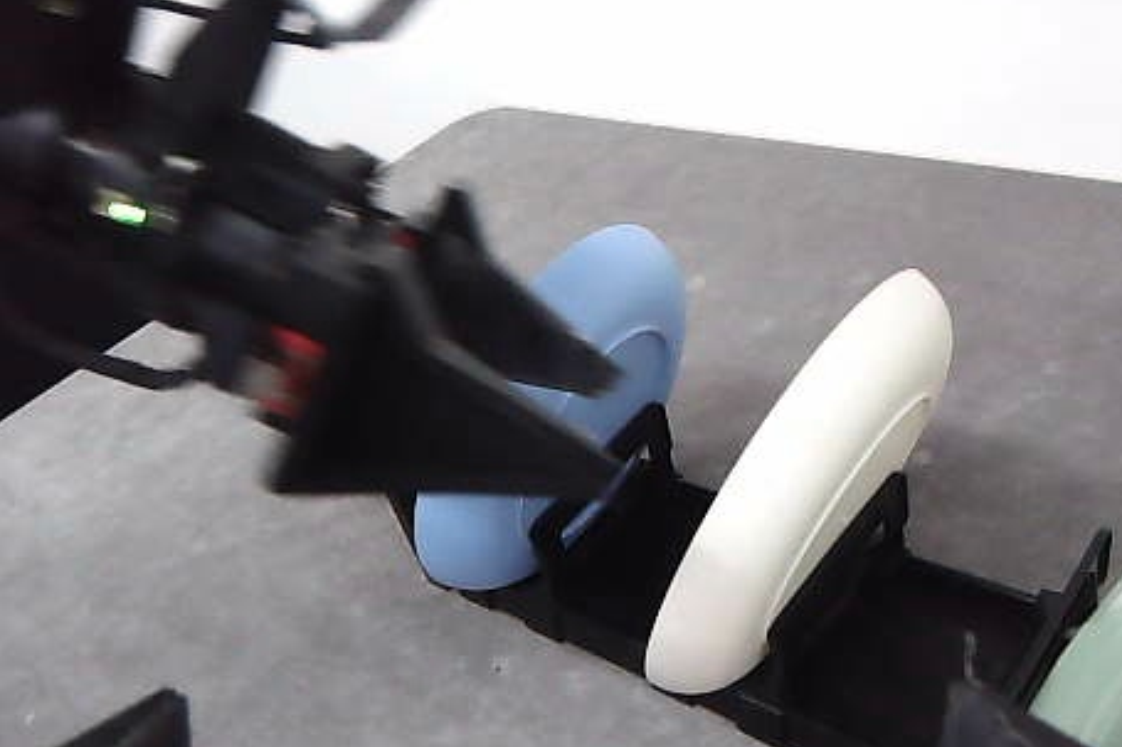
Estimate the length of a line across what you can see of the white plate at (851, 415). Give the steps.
Actual size ≈ 18.4 cm
Edge pixels: (655, 684), (940, 297)
Size in pixels = √((940 - 655)² + (684 - 297)²) = 481 px
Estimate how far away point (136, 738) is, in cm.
10.8
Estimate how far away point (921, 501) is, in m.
0.581
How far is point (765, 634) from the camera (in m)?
0.444
